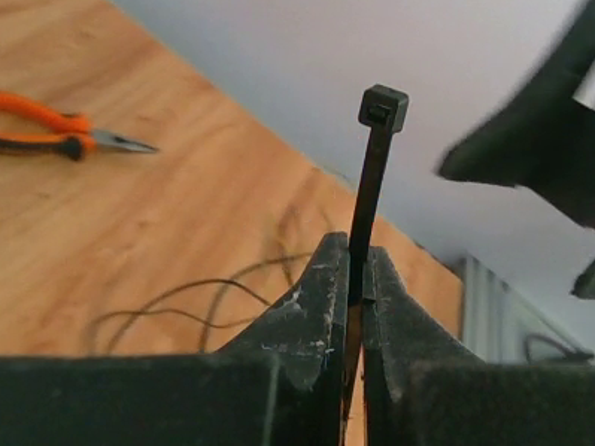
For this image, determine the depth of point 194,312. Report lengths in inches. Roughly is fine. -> The camera is 20 in from point 194,312.
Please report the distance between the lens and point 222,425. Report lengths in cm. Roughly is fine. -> Its depth is about 3 cm.
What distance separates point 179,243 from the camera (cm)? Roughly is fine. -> Roughly 55 cm.
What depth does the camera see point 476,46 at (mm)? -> 674 mm from the camera.
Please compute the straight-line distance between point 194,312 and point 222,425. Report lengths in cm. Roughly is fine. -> About 49 cm apart.
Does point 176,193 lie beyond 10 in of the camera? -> yes
